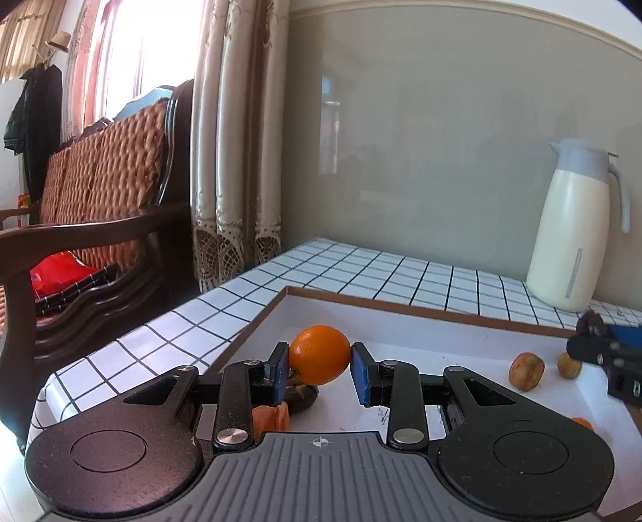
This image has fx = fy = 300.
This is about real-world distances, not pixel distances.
the point at (358,410) to the point at (114,276) dist: 29.0in.
the point at (315,186) compared to the point at (565,190), nearer: The point at (565,190).
Euclidean the point at (315,186)–the point at (96,108): 65.5in.
distance camera to the point at (96,108): 47.5in.
the point at (358,410) camera range: 8.3in.
camera-nearest of the point at (430,340) and the point at (114,276): The point at (430,340).
point-to-point distance the point at (565,190)–the point at (436,259): 11.6in.
